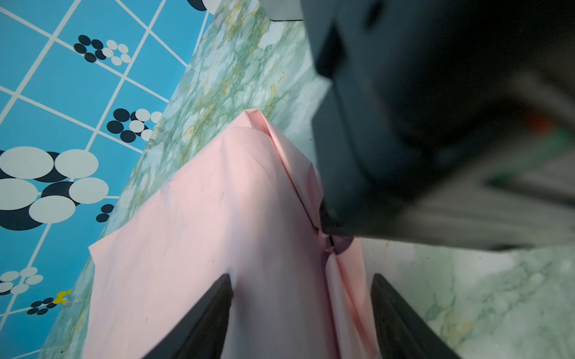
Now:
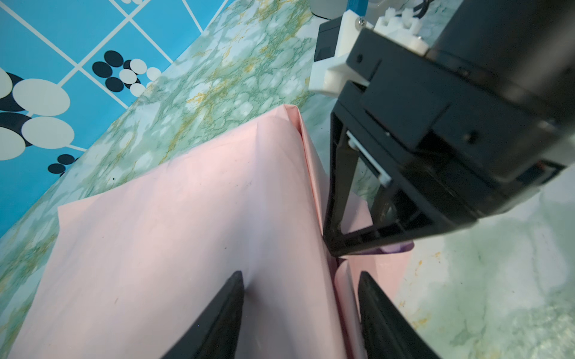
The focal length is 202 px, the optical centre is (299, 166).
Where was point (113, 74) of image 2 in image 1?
[125, 128]
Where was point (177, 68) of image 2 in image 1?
[172, 107]
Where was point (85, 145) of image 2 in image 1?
[118, 193]
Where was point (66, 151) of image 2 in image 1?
[106, 201]
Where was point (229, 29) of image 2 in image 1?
[206, 58]
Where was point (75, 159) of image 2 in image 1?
[113, 206]
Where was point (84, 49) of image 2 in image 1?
[97, 114]
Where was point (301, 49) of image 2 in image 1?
[264, 58]
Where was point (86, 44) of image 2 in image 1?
[97, 110]
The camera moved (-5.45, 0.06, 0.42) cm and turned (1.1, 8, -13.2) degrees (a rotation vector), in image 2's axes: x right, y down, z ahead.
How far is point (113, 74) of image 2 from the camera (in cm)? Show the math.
Match in image 1: (125, 128)
Lens distortion: small, but non-square pixels can throw off triangulation
Estimated depth ≈ 35.6 cm
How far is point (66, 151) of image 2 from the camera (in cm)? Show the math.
Match in image 1: (106, 201)
Lens distortion: small
Corrected for the turn = (106, 201) rotated by (-1.1, -8, 13.2) degrees = (39, 155)
Shift in x = 39 − 66 = -27 px
Pixels from centre = 39 − 299 = -260 px
Depth = (focal length × move right − pixels from centre × move ahead) ÷ shift = (202 × (-5.45) − (-260) × 0.42) ÷ (-27) = (-1100.9 − (-109.2)) ÷ (-27) = -991.7 ÷ (-27) = 36.7 cm
